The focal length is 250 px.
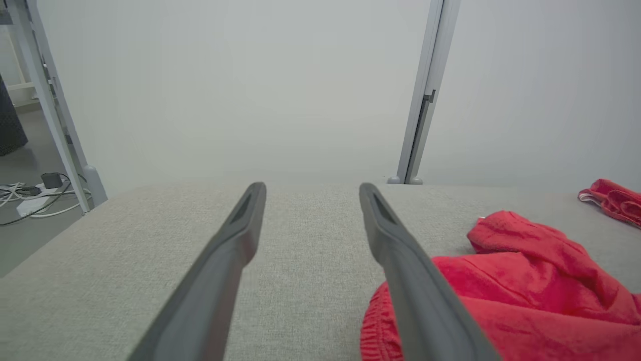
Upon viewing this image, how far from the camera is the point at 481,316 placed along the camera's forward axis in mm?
140

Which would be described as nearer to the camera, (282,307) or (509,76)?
(282,307)

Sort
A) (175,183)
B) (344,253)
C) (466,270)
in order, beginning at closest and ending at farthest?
(466,270)
(344,253)
(175,183)

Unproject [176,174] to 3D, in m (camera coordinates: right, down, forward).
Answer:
(-0.458, 0.000, 0.784)

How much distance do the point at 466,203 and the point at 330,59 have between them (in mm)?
463

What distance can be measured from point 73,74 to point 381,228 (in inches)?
37.35

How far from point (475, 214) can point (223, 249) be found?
0.40m

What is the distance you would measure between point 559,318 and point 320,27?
25.78 inches

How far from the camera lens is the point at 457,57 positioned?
62.2 centimetres

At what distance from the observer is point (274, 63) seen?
636 mm

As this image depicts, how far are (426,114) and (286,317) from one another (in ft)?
2.14

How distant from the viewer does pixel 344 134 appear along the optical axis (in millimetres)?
718

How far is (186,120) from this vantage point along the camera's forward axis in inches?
27.81

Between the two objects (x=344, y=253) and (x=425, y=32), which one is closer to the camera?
(x=344, y=253)

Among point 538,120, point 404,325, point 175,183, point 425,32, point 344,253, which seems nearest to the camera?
point 404,325

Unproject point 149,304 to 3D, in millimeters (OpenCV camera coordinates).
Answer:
(-159, 121, 224)

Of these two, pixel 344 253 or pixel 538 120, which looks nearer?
pixel 344 253

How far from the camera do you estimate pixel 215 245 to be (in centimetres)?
7.2

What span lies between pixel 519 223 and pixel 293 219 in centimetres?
26.2

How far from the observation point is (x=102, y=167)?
2.563ft

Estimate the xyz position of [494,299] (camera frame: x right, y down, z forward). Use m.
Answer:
(0.127, 0.091, 0.174)

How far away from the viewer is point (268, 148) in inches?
29.21

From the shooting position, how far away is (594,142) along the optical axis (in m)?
0.71
